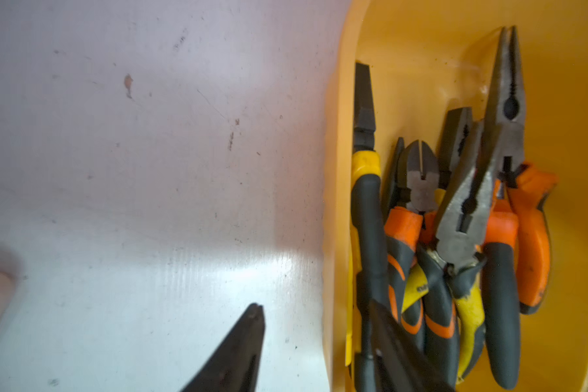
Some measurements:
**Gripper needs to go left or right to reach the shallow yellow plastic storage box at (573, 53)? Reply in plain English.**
My answer: right.

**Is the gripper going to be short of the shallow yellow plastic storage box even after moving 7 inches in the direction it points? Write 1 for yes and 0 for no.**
0

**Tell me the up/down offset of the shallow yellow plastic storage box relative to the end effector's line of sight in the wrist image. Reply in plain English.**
Looks like 3.8 inches up.

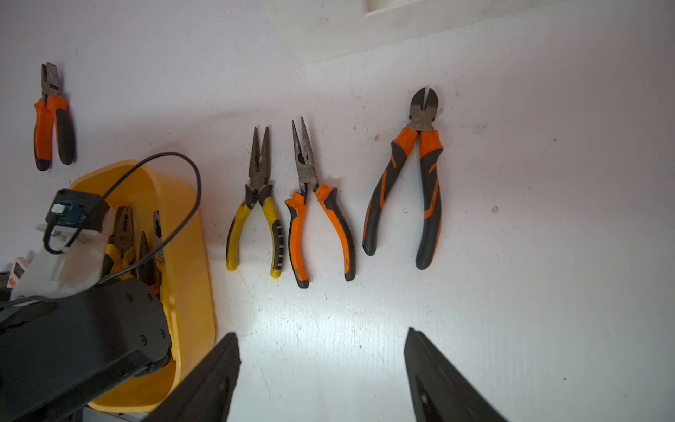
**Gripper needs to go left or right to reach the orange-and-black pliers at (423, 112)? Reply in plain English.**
My answer: right.

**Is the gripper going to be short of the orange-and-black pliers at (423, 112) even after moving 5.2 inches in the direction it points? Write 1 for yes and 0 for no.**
1

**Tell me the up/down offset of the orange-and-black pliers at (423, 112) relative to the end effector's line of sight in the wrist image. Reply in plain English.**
Looks like 2.6 inches up.

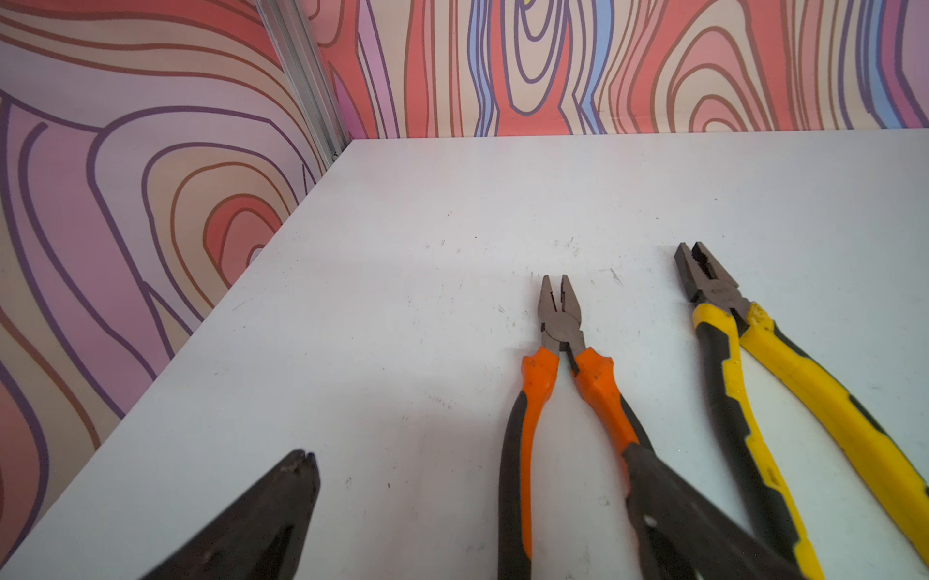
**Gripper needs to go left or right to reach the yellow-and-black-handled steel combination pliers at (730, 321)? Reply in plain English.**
My answer: right.

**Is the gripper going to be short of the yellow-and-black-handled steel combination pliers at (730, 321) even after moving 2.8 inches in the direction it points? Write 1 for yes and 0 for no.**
1

